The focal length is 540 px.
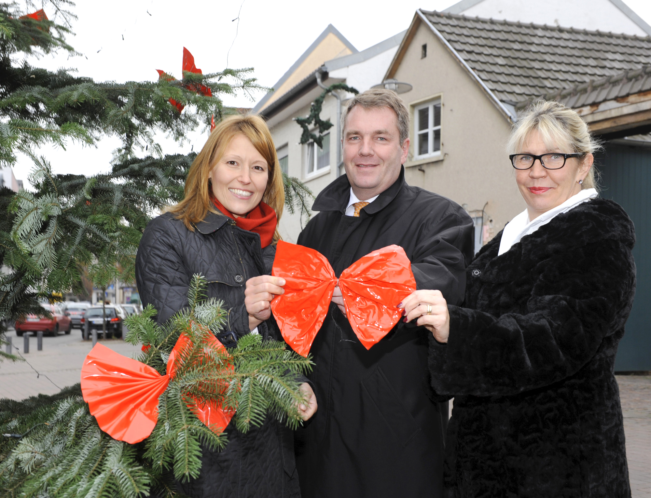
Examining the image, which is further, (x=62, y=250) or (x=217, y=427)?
(x=62, y=250)

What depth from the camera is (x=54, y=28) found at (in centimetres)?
330

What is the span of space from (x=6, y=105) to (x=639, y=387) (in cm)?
917

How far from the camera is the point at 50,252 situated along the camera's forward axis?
7.70 ft

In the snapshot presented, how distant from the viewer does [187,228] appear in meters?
2.03

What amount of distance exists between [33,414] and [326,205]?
1.54 m

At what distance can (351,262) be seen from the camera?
2275 mm

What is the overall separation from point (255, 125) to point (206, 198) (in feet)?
1.21

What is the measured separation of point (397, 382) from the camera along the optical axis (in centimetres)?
212

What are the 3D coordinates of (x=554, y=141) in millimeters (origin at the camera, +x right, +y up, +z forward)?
(839, 395, 1980)

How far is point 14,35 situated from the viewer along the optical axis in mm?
2881

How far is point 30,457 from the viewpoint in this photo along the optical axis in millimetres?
1415

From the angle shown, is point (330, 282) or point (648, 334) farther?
point (648, 334)

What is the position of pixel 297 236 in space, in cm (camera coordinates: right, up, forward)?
(-89, 40, 1691)

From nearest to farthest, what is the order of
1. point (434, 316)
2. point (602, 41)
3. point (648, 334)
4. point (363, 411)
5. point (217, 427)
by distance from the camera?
point (217, 427), point (434, 316), point (363, 411), point (648, 334), point (602, 41)

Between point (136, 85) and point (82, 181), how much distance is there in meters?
0.59

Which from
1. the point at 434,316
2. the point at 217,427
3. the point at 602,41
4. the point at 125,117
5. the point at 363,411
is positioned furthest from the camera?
the point at 602,41

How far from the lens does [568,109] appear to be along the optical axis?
6.68 ft

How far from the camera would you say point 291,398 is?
1.36 meters

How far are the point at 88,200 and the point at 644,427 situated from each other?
22.4 ft

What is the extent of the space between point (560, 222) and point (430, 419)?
88 cm

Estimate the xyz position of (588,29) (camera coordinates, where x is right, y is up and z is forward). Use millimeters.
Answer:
(6261, 5232, 12914)
